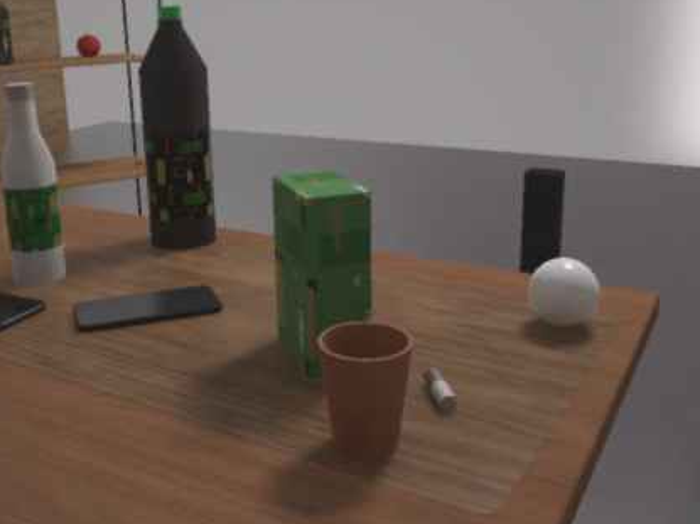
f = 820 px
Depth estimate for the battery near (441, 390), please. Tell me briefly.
It's 67.1 cm away.

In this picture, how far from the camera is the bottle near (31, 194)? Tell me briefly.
I'd estimate 91.2 cm.

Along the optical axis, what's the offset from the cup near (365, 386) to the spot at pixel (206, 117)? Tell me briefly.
47.0 cm more distance.

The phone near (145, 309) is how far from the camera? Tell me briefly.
I'd estimate 85.0 cm.

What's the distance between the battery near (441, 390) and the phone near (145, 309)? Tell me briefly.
Looks like 34.2 cm.

